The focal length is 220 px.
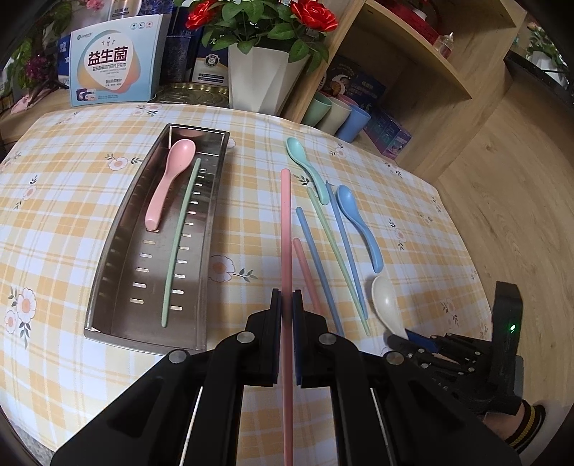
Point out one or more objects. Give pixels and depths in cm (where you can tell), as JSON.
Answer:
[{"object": "pink chopstick", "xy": [286, 229]}, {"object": "steel tray", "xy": [118, 286], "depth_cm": 15.9}, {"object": "pink spoon", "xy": [168, 182], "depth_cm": 22.3}]

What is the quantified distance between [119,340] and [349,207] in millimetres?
332

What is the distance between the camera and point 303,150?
378 millimetres

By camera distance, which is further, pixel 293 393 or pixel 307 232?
pixel 307 232

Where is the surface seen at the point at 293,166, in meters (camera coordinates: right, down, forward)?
(0.013, -0.121, 0.360)

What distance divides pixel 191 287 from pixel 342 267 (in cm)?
17.7

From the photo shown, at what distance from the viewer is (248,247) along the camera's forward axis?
23.9cm

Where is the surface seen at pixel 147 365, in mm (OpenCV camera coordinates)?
(-115, 106, 135)

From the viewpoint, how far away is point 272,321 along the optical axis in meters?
0.09

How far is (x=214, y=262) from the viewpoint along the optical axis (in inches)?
8.43

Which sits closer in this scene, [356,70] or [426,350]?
[426,350]

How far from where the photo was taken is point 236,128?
372 millimetres

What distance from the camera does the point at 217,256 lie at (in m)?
0.22

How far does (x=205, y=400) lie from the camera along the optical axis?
0.04 m

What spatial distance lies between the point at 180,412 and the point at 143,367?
5.31 inches

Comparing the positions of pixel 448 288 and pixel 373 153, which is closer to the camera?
pixel 448 288

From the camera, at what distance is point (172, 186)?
24.7 cm

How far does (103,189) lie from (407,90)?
0.90 m
